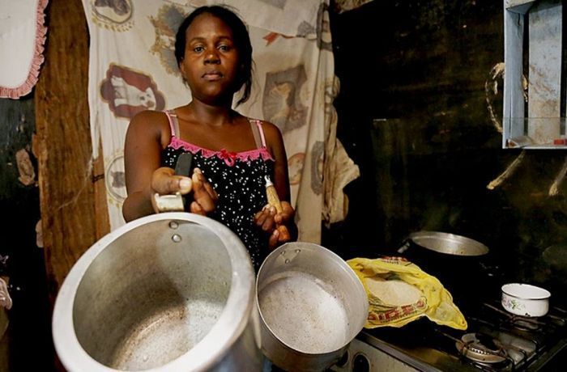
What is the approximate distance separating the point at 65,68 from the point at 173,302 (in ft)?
3.52

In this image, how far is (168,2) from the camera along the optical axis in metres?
1.47

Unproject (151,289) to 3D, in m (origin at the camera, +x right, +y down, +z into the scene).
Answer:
(-0.24, 0.19, 0.69)

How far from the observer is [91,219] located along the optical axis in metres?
1.43

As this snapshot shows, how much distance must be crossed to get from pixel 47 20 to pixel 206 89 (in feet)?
2.54

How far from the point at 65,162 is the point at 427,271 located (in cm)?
137

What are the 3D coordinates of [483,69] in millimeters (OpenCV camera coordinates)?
(828, -483, 1548)

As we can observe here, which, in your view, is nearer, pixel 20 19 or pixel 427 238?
pixel 20 19

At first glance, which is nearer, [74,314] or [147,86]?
[74,314]

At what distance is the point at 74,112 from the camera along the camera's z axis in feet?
4.51

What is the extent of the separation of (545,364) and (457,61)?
3.93ft

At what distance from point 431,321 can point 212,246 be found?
36.3 inches

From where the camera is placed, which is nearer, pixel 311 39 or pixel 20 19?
pixel 20 19

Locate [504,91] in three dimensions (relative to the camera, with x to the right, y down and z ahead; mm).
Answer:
(830, -355, 1409)

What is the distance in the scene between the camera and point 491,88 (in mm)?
1529

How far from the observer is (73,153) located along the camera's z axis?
138 cm

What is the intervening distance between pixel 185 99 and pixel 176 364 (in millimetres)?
1298

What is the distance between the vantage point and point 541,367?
3.42 ft

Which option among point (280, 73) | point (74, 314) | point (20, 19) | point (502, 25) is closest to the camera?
point (74, 314)

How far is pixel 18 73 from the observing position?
1250 mm

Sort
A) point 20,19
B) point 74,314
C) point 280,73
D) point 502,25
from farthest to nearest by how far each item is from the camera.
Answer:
1. point 280,73
2. point 502,25
3. point 20,19
4. point 74,314

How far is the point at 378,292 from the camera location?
1.27 m

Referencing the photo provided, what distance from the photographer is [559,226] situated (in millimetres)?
1388
